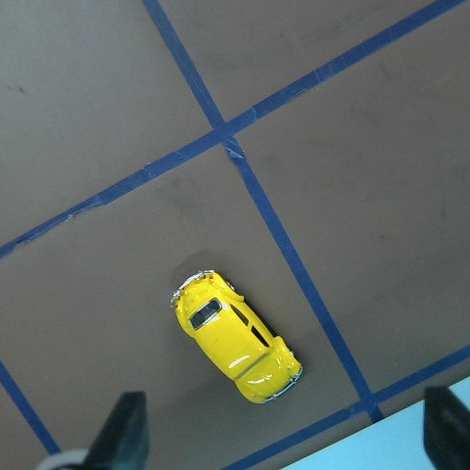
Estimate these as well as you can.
you're the gripper. is the yellow beetle car less than 34 cm from your fingertips? Answer: Yes
